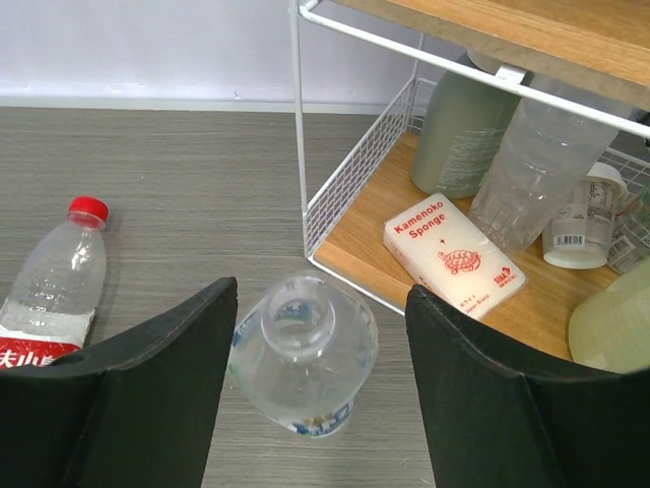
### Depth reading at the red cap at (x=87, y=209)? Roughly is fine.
36 centimetres

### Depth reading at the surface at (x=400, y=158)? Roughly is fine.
43 centimetres

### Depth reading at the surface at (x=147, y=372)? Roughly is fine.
8 centimetres

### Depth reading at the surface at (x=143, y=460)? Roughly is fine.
8 centimetres

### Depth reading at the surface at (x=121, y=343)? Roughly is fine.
9 centimetres

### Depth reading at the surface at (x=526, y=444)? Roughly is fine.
6 centimetres

